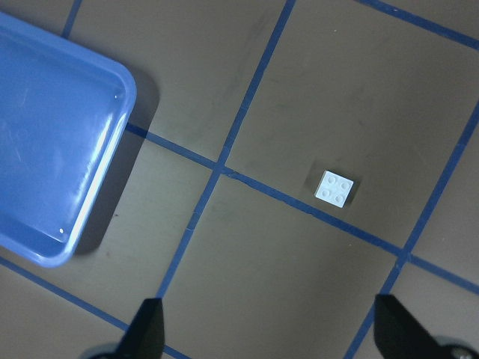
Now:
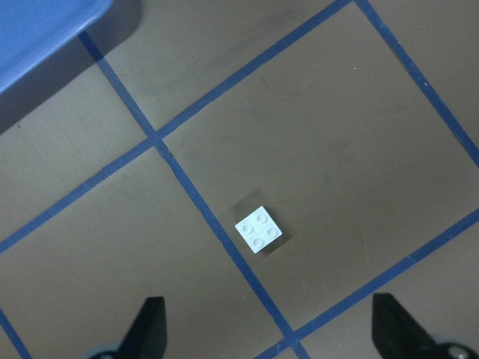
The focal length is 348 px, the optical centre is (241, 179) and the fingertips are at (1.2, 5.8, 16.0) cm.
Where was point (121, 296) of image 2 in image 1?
[260, 294]
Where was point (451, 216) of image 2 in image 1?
[472, 95]
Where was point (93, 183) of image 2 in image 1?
[193, 225]
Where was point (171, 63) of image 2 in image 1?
[198, 107]
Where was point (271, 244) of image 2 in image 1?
[349, 194]
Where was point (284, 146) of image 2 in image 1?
[316, 118]
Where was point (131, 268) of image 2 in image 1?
[255, 269]
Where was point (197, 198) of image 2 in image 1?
[275, 193]
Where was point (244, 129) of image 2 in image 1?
[279, 123]
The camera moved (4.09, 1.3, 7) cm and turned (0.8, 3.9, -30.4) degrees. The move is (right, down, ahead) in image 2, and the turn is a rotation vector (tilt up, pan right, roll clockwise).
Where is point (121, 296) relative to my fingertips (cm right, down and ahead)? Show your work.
In image 1: (260, 294)
Lens distortion: small
With the camera's turn undone = (260, 294) rotated by (-0.8, -3.9, 30.4) degrees = (175, 287)
Shift in x = 175 − 121 = 54 px
Pixels from centre = 175 − 241 = -66 px
Depth = (focal length × move right − pixels from centre × move ahead) ÷ shift = (348 × 4.09 − (-66) × 7) ÷ 54 = (1423.32 − (-462)) ÷ 54 = 1885.32 ÷ 54 = 34.9 cm
Right of the camera = (x − centre x) × depth ÷ focal length = (121 − 241) × 34.9 ÷ 348 = -12.0 cm
Down from the camera = (y − centre y) × depth ÷ focal length = (296 − 179) × 34.9 ÷ 348 = 11.7 cm
From the fingertips = (right, down, depth) − fingertips = (-12.0, 11.7, 34.9) − (1.2, 5.8, 16.0) = (-13.2, 5.9, 18.9) cm
Is that point where the fingertips would close? no
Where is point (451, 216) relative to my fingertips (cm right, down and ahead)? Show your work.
In image 1: (472, 95)
Lens distortion: small
With the camera's turn undone = (472, 95) rotated by (-0.8, -3.9, 30.4) degrees = (449, 220)
Shift in y = 220 − 216 = 4 px, too small to triangulate
Depth ≈ 32.2 cm
Right of the camera = (x − centre x) × depth ÷ focal length = (451 − 241) × 32.2 ÷ 348 = 19.4 cm
Down from the camera = (y − centre y) × depth ÷ focal length = (216 − 179) × 32.2 ÷ 348 = 3.4 cm
From the fingertips = (right, down, depth) − fingertips = (19.4, 3.4, 32.2) − (1.2, 5.8, 16.0) = (18.2, -2.4, 16.2) cm
Is that point where the fingertips would close? no
